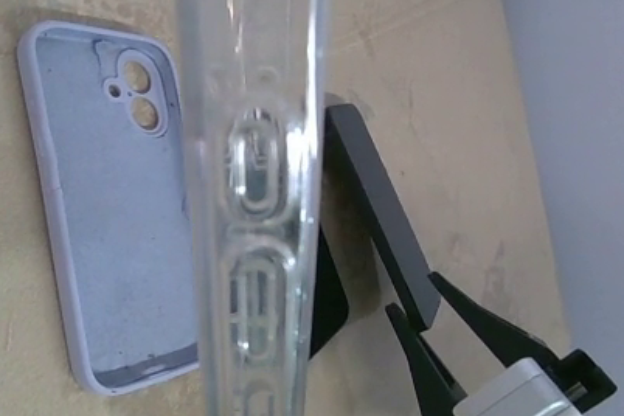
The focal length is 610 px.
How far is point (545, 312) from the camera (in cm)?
65.0
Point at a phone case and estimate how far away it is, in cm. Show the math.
Pixel: (109, 159)
Endpoints: (89, 27), (150, 383)
Size in pixels = sqrt((150 - 89)^2 + (383 - 27)^2) = 361 px
True size: about 15.2 cm
Distance from the camera = focal length * true size / size in pixels = 610 * 15.2 / 361 = 25.7 cm
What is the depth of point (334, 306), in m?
0.358
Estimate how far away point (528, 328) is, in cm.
60.3
